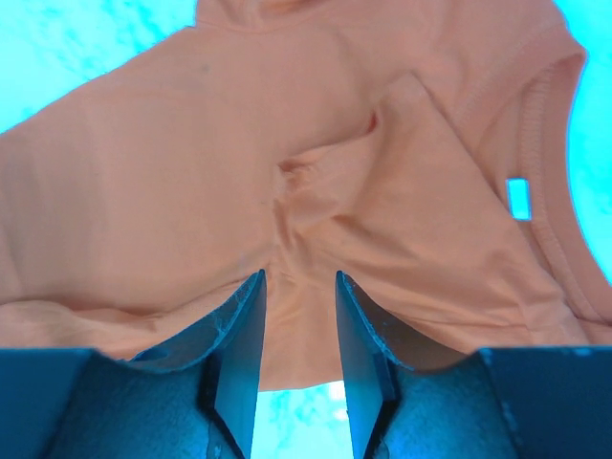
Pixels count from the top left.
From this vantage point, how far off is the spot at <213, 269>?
13.0in

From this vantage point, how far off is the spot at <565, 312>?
9.7in

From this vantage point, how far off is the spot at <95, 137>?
14.3in

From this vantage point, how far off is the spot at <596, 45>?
9.0in

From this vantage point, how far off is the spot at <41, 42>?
14.9in

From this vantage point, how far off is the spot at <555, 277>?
9.7in

